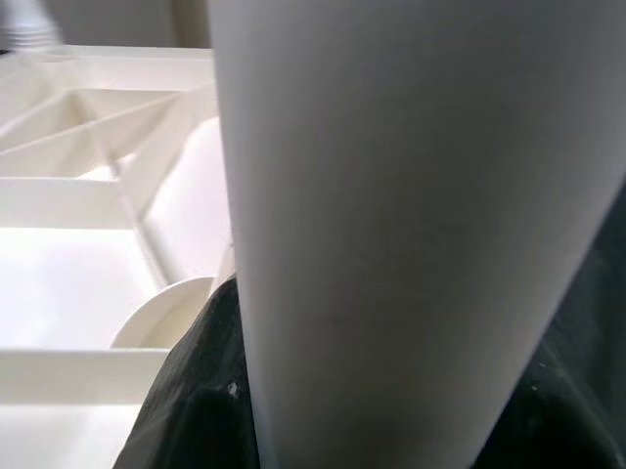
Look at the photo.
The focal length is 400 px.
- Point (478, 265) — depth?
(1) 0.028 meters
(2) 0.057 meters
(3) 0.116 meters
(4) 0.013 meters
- 2
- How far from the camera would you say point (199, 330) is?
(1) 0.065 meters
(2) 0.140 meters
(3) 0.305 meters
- 1
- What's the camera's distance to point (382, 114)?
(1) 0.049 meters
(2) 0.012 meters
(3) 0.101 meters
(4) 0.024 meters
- 1
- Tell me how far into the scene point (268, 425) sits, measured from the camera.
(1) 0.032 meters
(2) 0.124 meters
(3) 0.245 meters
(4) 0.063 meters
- 4
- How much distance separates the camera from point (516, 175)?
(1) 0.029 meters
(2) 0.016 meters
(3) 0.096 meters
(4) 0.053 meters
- 4
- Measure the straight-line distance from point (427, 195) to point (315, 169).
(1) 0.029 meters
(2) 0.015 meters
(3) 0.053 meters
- 2
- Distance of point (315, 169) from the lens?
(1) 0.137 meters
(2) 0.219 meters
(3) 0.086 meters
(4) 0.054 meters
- 4
